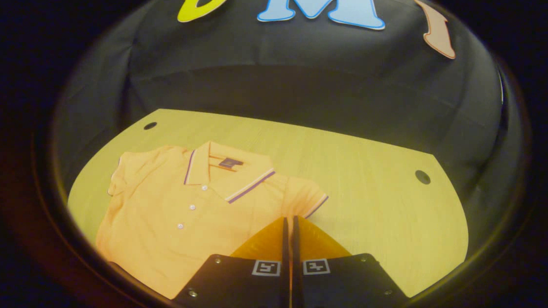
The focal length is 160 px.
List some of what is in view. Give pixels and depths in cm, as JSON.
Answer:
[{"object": "counter", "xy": [367, 187], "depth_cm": 25.2}, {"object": "shirt", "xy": [191, 211], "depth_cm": 20.5}]

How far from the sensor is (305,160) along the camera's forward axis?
313mm

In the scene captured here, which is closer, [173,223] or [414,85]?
[173,223]

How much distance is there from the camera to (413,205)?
0.201m

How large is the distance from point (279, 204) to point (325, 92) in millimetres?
329

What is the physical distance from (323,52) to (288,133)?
0.865ft

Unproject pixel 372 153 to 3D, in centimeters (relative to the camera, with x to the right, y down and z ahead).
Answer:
(24.3, -0.1, 33.3)

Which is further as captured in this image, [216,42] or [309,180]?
[216,42]

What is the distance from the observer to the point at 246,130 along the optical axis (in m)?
0.398

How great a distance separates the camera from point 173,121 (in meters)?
0.436

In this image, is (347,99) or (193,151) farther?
(347,99)

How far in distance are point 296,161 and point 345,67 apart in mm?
298

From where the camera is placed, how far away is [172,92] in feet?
1.604

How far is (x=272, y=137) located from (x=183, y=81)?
0.436 metres

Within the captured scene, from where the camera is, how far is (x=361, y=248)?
16.1 centimetres

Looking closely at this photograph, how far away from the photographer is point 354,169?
0.951 ft

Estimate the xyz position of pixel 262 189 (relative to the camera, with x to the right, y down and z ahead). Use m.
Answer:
(-0.019, 0.065, 0.248)

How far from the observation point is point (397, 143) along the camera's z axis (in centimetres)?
37.4
